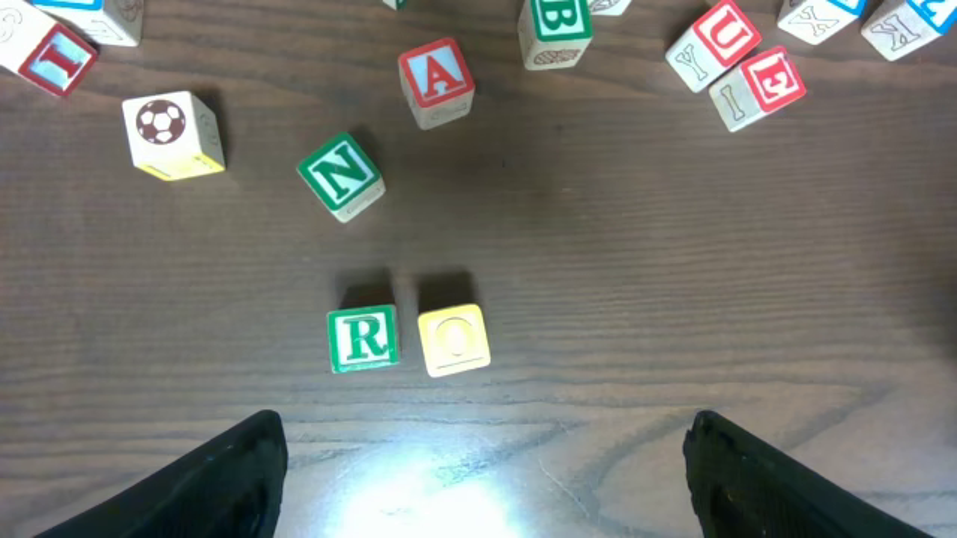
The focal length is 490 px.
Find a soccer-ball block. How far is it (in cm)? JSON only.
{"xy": [177, 135], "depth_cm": 21.9}
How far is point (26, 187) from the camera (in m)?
0.238
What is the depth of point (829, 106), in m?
0.295
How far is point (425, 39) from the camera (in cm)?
26.8
